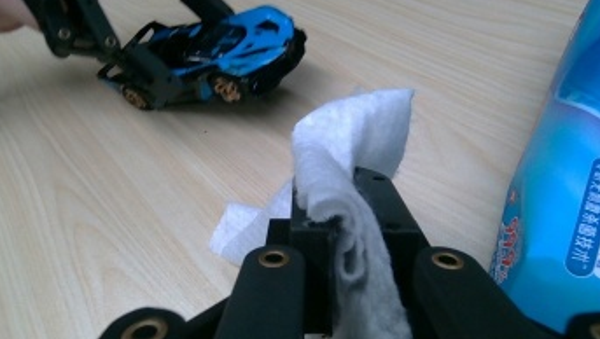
1. Find the depth of the white wipe @ (359, 144). In cm, please.
10.7 cm
2. For pixel (170, 242) and pixel (83, 70), which is farther from the camera?
pixel (83, 70)
3. Of pixel (341, 32) and pixel (167, 273), which one is farther from the camera?
pixel (341, 32)
4. Pick the nearer of pixel (579, 166) and pixel (161, 42).
pixel (579, 166)
5. I need to know: is pixel (11, 35) over 20 cm from the camera? True or false?
true
6. If you stretched a string from the white wipe @ (359, 144) straight to pixel (579, 166), how long would it be? In cm, please.
7.2 cm
